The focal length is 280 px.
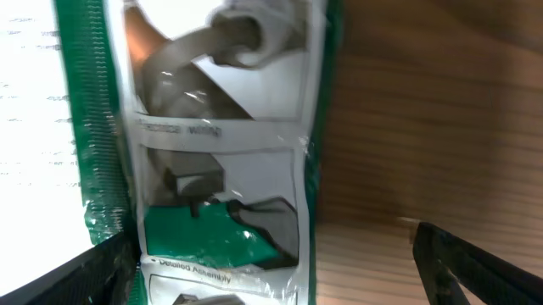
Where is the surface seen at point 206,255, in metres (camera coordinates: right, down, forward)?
(-0.020, 0.034, 0.090)

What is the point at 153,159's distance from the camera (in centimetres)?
8.2

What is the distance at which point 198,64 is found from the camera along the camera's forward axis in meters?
0.08

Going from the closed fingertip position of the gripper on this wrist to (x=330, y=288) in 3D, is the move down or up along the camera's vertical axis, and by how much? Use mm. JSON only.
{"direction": "down", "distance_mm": 17}

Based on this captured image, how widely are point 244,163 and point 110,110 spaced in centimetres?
4.2

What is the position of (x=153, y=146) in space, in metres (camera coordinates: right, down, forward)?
(-0.034, -0.001, 0.080)

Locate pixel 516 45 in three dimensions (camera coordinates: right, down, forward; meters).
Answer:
(0.079, -0.034, 0.087)

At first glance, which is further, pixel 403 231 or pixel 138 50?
pixel 403 231

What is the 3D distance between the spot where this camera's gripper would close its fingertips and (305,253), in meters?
0.01

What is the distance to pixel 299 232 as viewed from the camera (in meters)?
0.09

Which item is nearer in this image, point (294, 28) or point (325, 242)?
point (294, 28)

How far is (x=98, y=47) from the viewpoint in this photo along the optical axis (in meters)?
0.07

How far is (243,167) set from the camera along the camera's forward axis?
84mm

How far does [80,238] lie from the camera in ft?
0.32

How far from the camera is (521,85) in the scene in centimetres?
8.9

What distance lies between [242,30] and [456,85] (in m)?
0.07

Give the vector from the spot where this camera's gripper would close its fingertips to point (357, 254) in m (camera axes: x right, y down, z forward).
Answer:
(0.033, 0.003, 0.006)

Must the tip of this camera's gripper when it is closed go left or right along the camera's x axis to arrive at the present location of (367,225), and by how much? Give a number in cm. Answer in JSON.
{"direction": "right", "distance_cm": 3.6}

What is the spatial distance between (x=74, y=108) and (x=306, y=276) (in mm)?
93

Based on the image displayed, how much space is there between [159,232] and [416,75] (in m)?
0.10

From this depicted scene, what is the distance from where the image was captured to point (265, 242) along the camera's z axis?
9.0cm

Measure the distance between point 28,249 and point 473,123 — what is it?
0.537 ft

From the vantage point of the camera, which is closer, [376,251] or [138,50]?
[138,50]

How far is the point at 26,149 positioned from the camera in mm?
88
